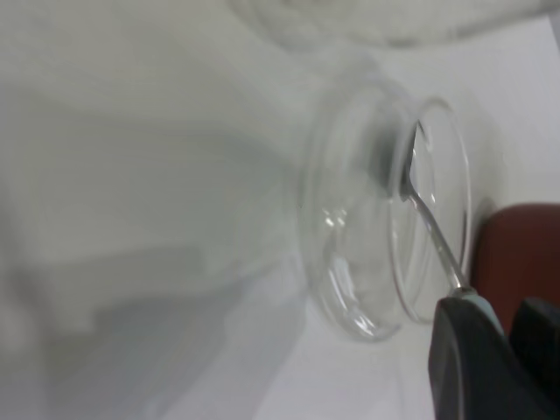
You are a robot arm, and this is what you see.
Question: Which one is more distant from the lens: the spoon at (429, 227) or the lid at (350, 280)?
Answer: The spoon is farther.

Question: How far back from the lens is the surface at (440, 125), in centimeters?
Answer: It's 25.1 cm away.

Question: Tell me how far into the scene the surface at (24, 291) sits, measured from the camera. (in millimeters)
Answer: 89 mm from the camera.

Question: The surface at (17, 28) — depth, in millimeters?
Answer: Estimated at 87 mm.

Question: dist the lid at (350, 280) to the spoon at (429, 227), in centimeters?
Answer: Best guess: 7.7 cm.

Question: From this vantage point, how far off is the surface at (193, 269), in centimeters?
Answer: 12.0 cm, roughly.

